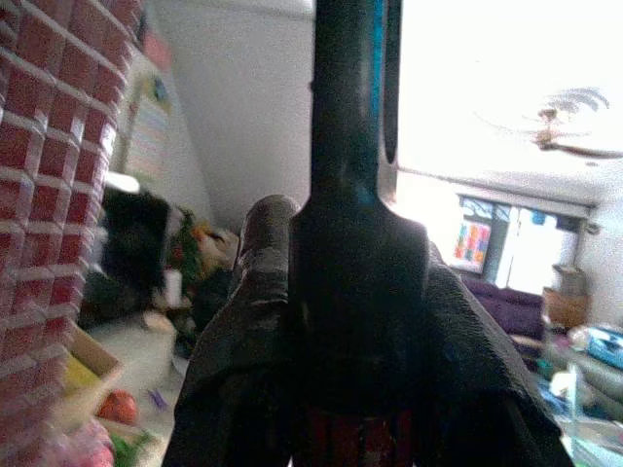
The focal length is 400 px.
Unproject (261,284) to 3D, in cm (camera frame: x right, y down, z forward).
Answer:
(-1.0, 0.9, 7.1)

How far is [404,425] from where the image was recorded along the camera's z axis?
65mm

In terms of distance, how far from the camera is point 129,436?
2.981 ft

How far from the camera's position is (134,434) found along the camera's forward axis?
915 millimetres

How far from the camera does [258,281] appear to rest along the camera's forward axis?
2.81 inches

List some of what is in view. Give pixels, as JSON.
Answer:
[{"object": "dark handle", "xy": [350, 116]}]

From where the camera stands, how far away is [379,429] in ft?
0.209

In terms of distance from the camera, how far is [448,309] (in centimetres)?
6.3

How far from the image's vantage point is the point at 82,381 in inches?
35.50

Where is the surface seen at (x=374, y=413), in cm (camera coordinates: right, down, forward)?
(0.9, 2.9, 6.3)

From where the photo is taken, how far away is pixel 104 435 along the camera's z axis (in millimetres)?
810
